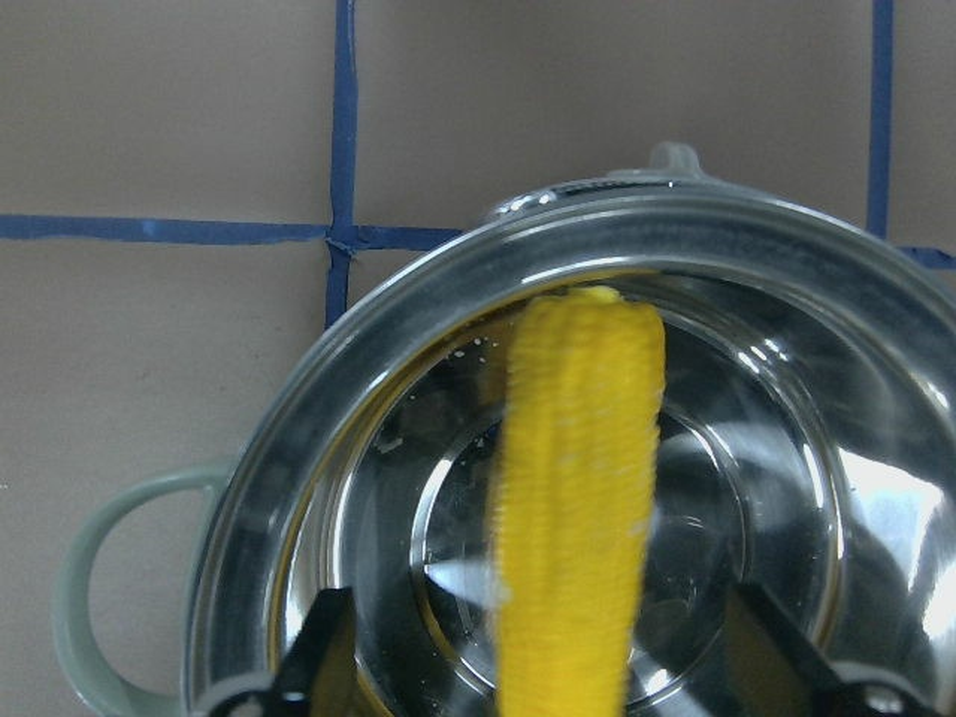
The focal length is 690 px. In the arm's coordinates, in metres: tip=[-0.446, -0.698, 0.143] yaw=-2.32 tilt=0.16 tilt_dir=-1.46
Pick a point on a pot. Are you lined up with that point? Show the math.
Pot: at (808, 454)
Where the gripper would land: (507, 550)
Offset right in the image: about 0.118 m
Offset up in the image: about 0.021 m
Image right, in the arm's axes = (cos(yaw), sin(yaw)) = (cos(-2.32), sin(-2.32)) = (-0.681, -0.732)
Image up, in the arm's axes = (-sin(yaw), cos(yaw)) = (0.732, -0.681)
Move = offset right * image right + offset up * image up = 0.118 * (-0.681, -0.732) + 0.021 * (0.732, -0.681) = (-0.065, -0.101) m
New position = tip + move = (-0.446, -0.698) + (-0.065, -0.101) = (-0.511, -0.799) m
Length of the move = sqrt((-0.065)^2 + (-0.101)^2) = 0.120 m
Lined up (within 0.02 m)? 0.120 >= 0.02, so no
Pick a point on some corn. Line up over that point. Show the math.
Corn: at (572, 501)
Where the gripper would land: (507, 550)
Offset right in the image: about 0.020 m
Offset up in the image: about 0.016 m
Image right, in the arm's axes = (cos(yaw), sin(yaw)) = (cos(-2.32), sin(-2.32)) = (-0.681, -0.732)
Image up, in the arm's axes = (-sin(yaw), cos(yaw)) = (0.732, -0.681)
Move = offset right * image right + offset up * image up = 0.020 * (-0.681, -0.732) + 0.016 * (0.732, -0.681) = (-0.002, -0.026) m
New position = tip + move = (-0.446, -0.698) + (-0.002, -0.026) = (-0.448, -0.724) m
Length of the move = sqrt((-0.002)^2 + (-0.026)^2) = 0.026 m
Lined up to begin with (within 0.02 m)? 0.026 >= 0.02, so no
